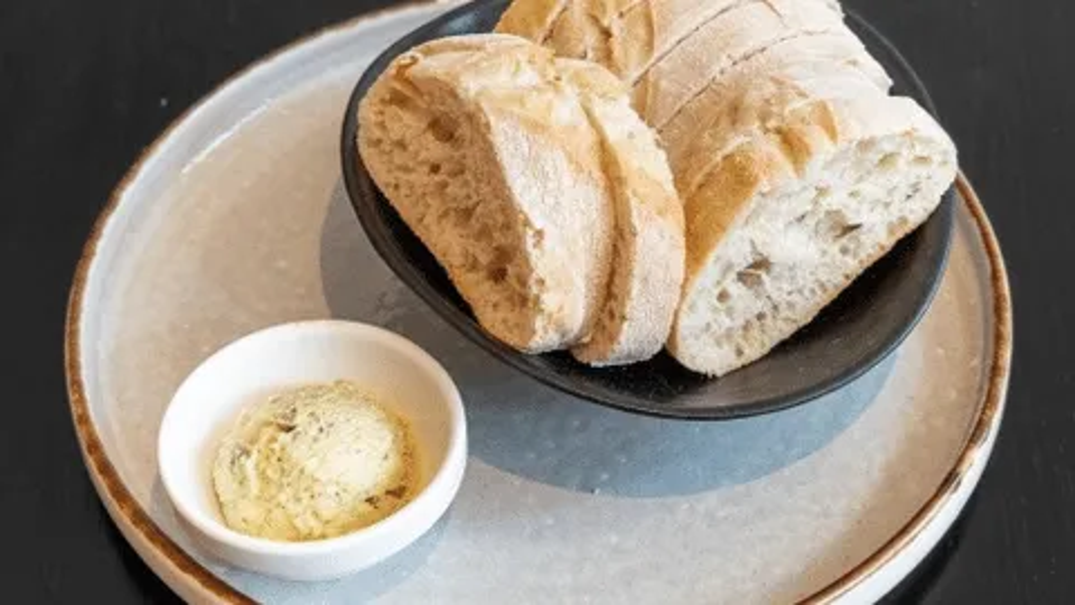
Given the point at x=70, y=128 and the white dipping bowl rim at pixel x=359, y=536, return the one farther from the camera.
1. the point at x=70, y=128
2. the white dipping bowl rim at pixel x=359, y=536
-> 1. the point at x=70, y=128
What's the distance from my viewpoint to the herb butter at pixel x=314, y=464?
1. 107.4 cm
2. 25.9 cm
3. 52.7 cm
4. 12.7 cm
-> 3. 52.7 cm
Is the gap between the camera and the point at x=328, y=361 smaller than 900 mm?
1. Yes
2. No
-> 1. Yes
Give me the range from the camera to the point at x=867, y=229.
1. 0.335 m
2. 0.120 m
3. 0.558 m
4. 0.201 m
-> 3. 0.558 m
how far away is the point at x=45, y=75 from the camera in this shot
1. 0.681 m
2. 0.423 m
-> 1. 0.681 m
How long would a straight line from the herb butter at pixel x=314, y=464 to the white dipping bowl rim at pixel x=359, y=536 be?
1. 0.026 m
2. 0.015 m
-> 1. 0.026 m
